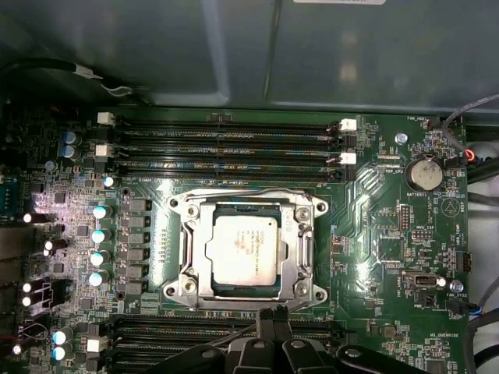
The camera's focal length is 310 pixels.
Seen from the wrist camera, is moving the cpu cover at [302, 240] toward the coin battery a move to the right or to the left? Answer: Right.
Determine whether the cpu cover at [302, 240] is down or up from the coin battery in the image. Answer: Down.
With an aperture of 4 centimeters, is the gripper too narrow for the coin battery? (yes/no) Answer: No.
